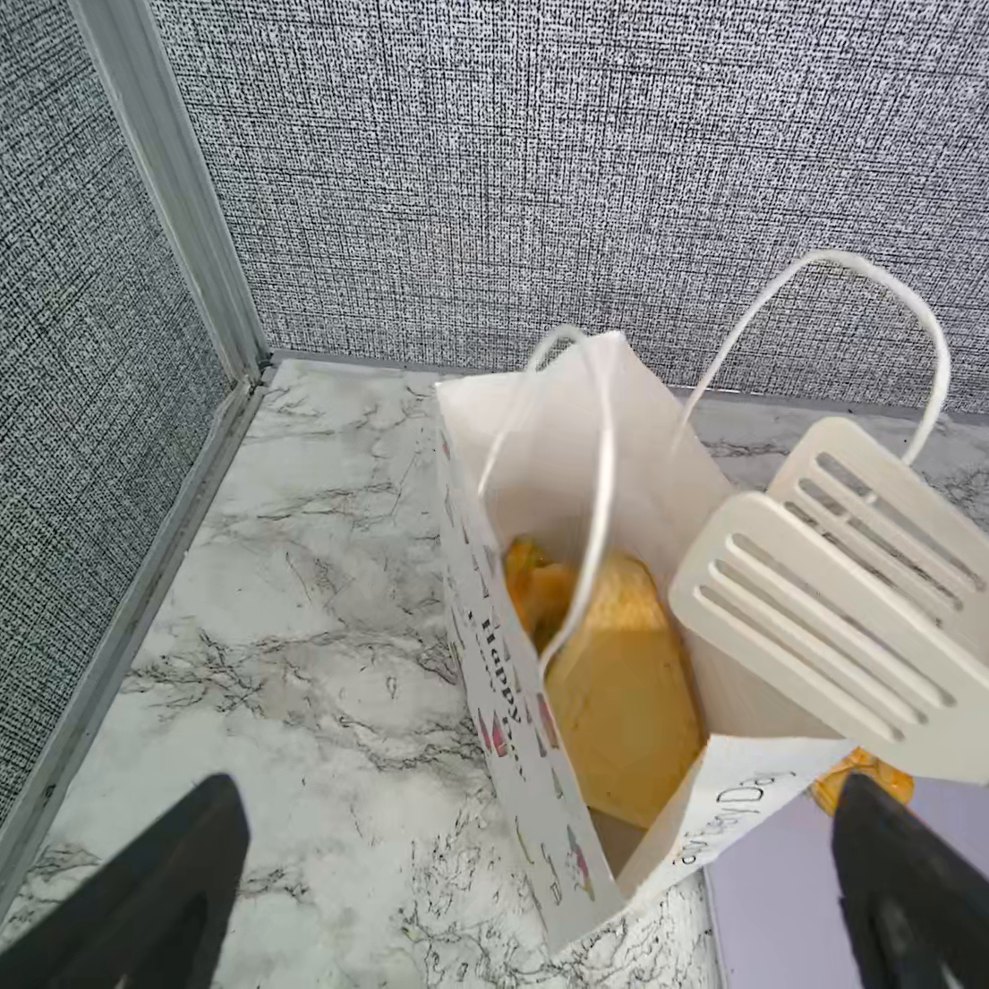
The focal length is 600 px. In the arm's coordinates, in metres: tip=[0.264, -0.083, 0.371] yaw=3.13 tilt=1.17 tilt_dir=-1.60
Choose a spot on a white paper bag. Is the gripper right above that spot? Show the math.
White paper bag: pixel (545, 457)
Going straight down, the gripper lands at: (492, 957)
Error right in the picture: about 0.022 m
Error up in the picture: about 0.216 m
Picture right, in the arm's axes = (cos(yaw), sin(yaw)) = (cos(3.13), sin(3.13)) = (-1.000, 0.012)
Picture up, in the arm's axes = (-sin(yaw), cos(yaw)) = (-0.012, -1.000)
Move = error right * picture right + error up * picture up = 0.022 * (-1.000, 0.012) + 0.216 * (-0.012, -1.000) = (-0.025, -0.216) m
Goal = tip + move = (0.264, -0.083) + (-0.025, -0.216) = (0.239, -0.299) m
Length of the move = sqrt((-0.025)^2 + (-0.216)^2) = 0.217 m
Lined up (within 0.02 m)? 0.217 >= 0.02, so no
